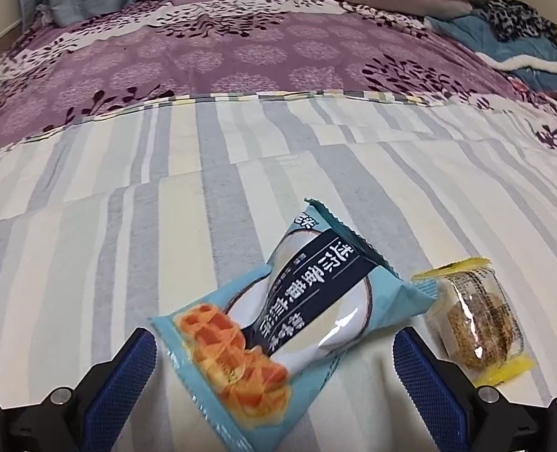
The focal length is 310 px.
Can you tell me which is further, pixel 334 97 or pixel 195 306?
pixel 334 97

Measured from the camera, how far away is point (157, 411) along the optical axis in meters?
0.11

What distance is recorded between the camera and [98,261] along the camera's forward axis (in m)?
0.16

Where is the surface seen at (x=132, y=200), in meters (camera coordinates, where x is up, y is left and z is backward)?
(0.019, 0.101, -0.196)

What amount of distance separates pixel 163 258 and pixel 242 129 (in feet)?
0.69

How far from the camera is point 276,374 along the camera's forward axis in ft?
0.31

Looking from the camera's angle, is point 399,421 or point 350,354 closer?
point 399,421

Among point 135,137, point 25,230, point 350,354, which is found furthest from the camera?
point 135,137

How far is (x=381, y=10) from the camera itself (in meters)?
0.85

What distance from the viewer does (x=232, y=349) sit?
11.3 centimetres

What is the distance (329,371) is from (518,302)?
132 mm

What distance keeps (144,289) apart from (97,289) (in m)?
0.03

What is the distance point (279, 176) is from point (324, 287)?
0.387 ft

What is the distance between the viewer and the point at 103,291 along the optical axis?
14.6cm

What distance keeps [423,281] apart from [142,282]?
0.451ft

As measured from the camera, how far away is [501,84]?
612 mm

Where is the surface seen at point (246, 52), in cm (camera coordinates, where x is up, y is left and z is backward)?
(32.1, 5.7, -50.3)

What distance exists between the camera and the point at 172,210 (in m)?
0.19

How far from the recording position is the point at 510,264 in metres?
0.16

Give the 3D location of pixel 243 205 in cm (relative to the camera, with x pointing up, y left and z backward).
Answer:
(1.3, 2.2, -19.4)

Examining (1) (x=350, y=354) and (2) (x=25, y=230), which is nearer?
(1) (x=350, y=354)

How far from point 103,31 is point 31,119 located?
0.46 meters

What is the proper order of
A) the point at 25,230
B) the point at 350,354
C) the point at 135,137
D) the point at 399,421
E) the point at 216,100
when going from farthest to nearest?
1. the point at 216,100
2. the point at 135,137
3. the point at 25,230
4. the point at 350,354
5. the point at 399,421
